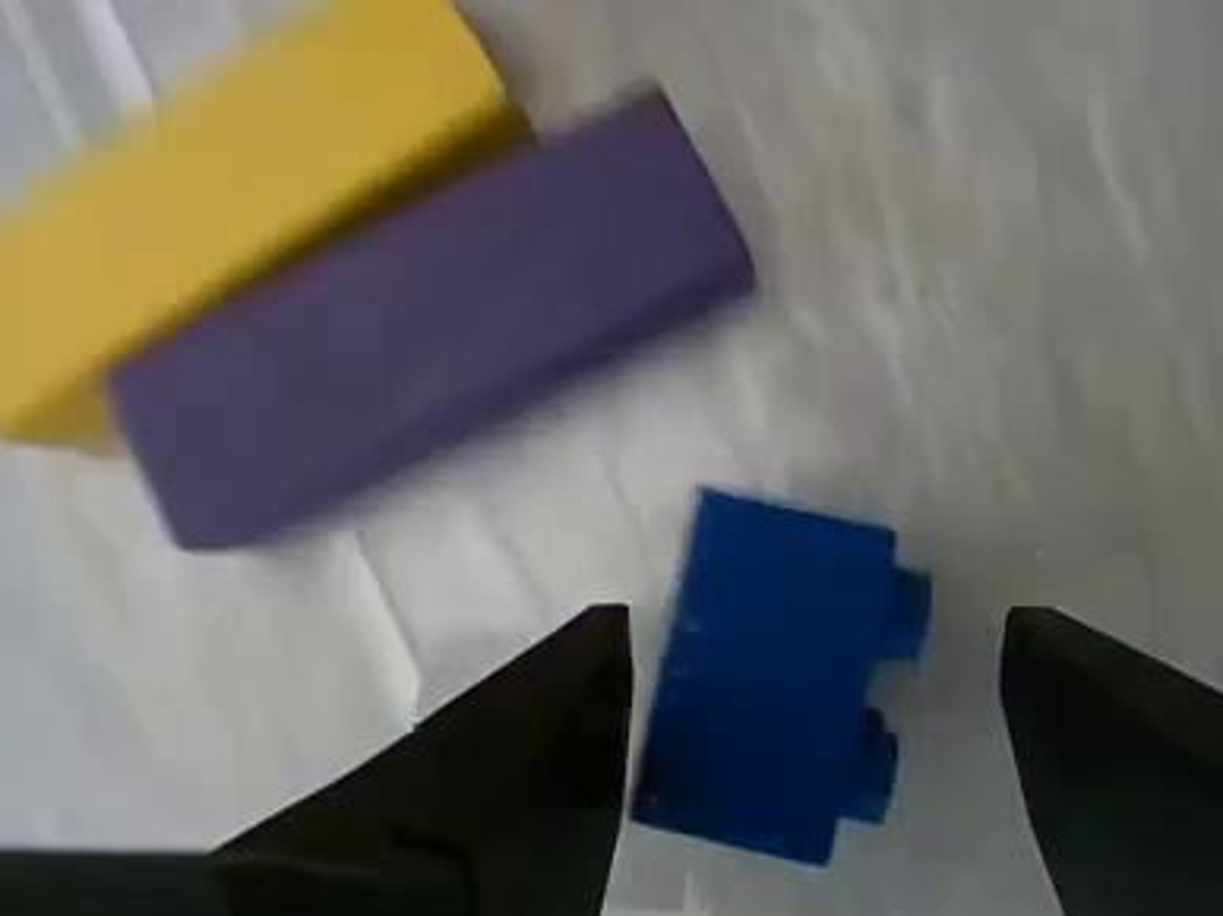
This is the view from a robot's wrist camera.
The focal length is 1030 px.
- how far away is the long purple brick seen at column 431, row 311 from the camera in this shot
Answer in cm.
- 11.9 centimeters, roughly.
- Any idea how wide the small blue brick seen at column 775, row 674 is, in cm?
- Best guess: 2.1 centimeters.
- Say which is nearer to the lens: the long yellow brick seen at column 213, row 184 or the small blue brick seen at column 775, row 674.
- Closer: the small blue brick
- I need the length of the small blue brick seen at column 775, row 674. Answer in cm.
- It comes to about 3.2 centimeters.
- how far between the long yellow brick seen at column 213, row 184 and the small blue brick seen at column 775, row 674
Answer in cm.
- That's roughly 8.9 centimeters.
